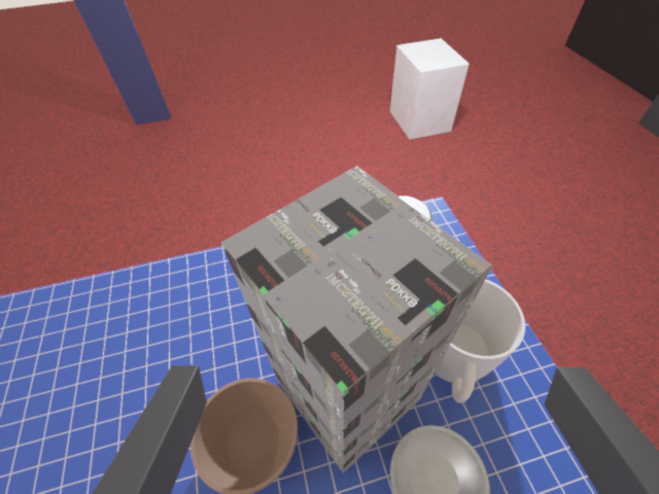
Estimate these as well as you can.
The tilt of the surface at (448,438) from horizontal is 55°.
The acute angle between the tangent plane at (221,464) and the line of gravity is 36°.
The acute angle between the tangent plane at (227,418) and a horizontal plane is 54°.
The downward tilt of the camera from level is 51°.
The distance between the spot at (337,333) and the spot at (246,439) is 27.1 cm.
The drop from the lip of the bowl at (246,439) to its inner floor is 4.5 cm.
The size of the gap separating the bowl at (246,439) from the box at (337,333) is 0.4 cm.
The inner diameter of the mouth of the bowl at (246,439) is 9.4 cm.
